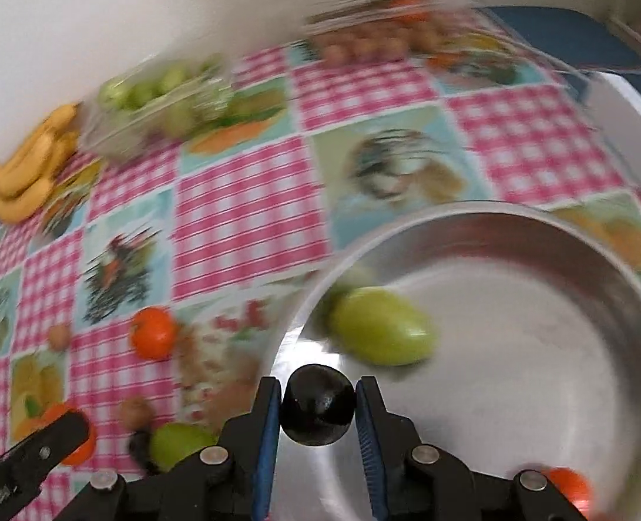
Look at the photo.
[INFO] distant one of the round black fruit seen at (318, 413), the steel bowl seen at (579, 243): The steel bowl.
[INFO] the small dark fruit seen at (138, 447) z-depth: 188 mm.
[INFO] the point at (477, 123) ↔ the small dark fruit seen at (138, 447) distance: 348 mm.
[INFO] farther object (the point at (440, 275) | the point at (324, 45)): The point at (324, 45).
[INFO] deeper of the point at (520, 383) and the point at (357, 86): The point at (357, 86).
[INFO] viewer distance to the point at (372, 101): 301 mm.
